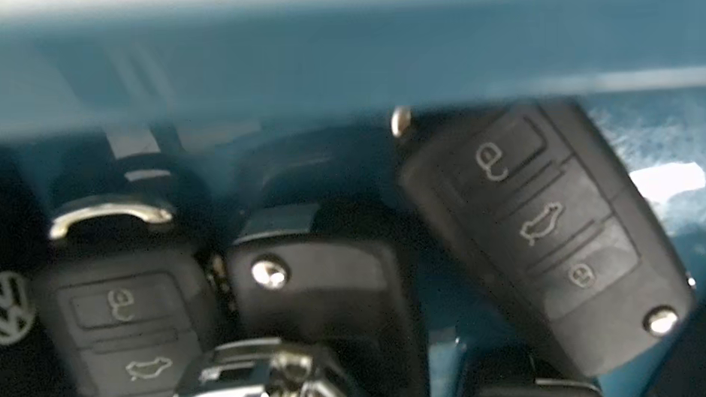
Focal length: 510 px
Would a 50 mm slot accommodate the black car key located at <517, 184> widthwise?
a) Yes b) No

a

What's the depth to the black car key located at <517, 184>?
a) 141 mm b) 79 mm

b

